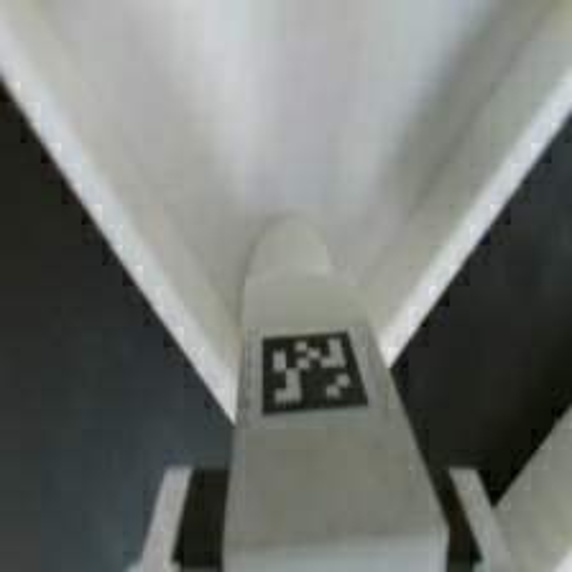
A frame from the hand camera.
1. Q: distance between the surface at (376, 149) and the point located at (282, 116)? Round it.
0.03m
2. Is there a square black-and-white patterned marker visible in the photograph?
Yes, a square black-and-white patterned marker is visible.
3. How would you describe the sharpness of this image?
Soft and somewhat blurry
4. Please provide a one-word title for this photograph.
Gripper
